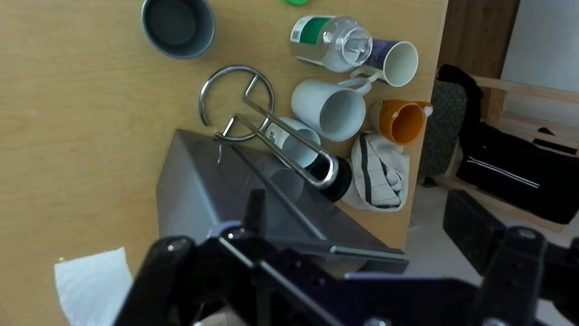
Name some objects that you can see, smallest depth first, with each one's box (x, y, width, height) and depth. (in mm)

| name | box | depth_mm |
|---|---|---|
| clear plastic bottle | [290, 16, 82, 56] | 464 |
| dark gray bowl | [142, 0, 73, 59] | 497 |
| white mug | [265, 117, 56, 51] | 610 |
| white mug | [291, 78, 80, 64] | 612 |
| white mug | [351, 39, 67, 48] | 627 |
| orange mug | [369, 100, 63, 45] | 696 |
| white striped cloth | [342, 131, 67, 81] | 714 |
| wooden chair | [433, 76, 146, 156] | 1158 |
| black bag | [439, 65, 140, 159] | 1185 |

